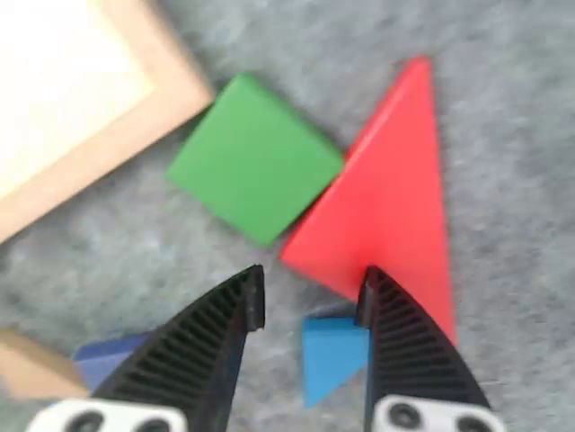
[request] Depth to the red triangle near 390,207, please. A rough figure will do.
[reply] 12 cm
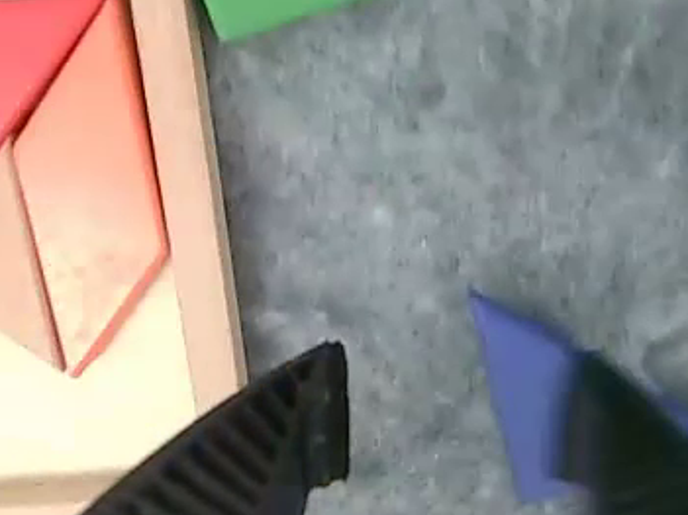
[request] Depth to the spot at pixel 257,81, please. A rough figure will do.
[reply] 17 cm
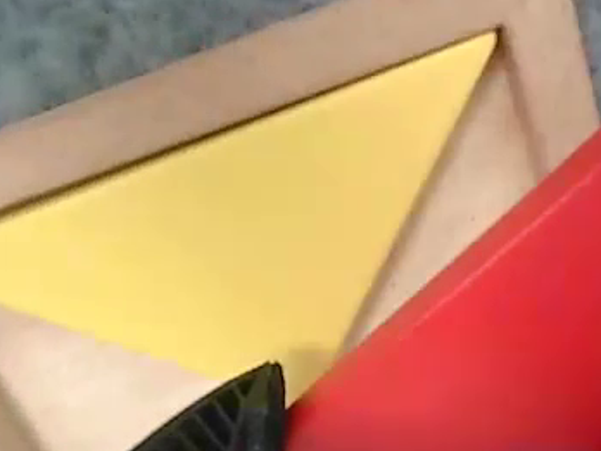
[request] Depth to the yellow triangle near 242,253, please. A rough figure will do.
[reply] 13 cm
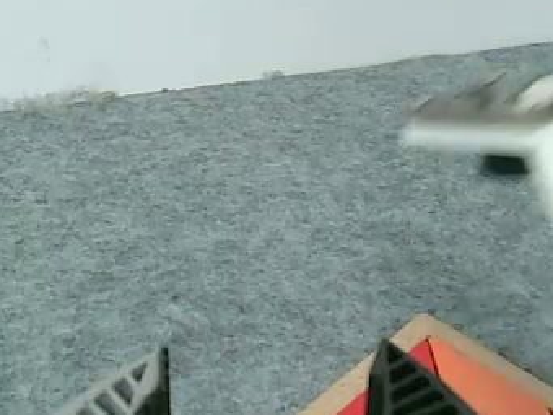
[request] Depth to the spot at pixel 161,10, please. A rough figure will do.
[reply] 42 cm
